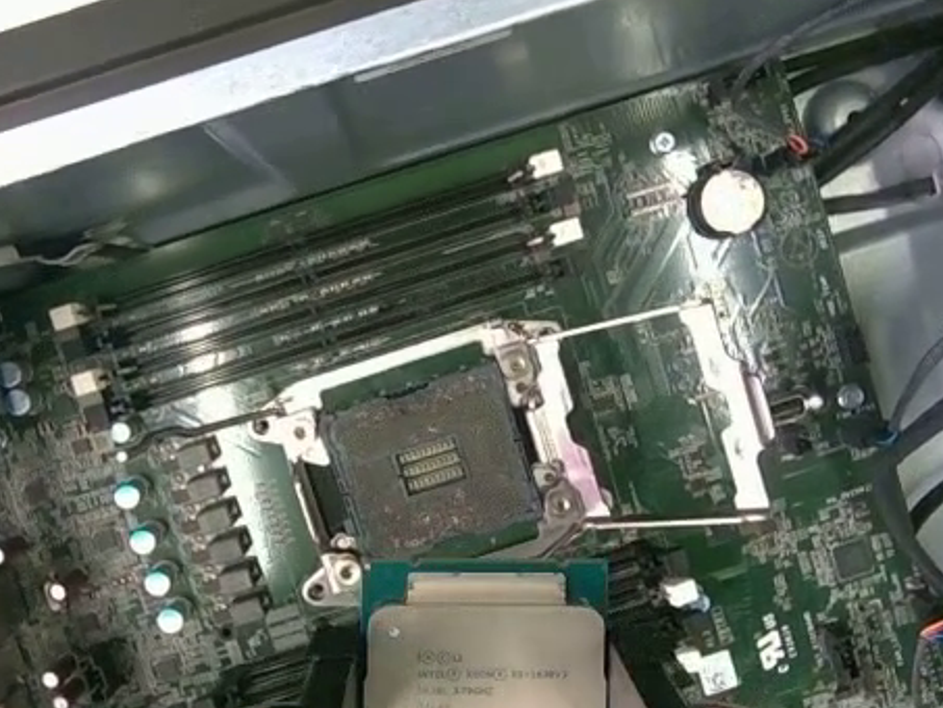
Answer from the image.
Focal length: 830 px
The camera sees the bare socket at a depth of 10.3 inches.
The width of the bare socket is 2.4 inches.
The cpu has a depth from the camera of 5.6 inches.
